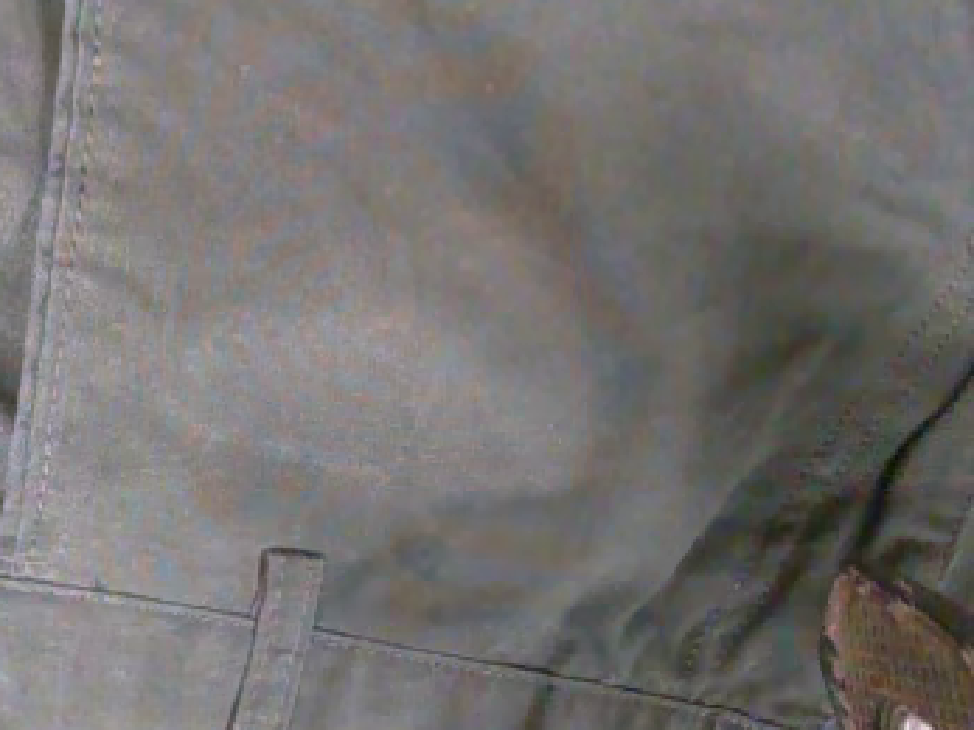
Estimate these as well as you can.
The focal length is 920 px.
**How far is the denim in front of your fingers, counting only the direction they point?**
The forward offset of the denim from the gripper's fingertips along the gripper's axis is 4.4 in.

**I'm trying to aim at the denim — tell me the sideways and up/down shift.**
Along its own axes, the gripper should go toward the denim by 1.2 in right and 0.1 in up.

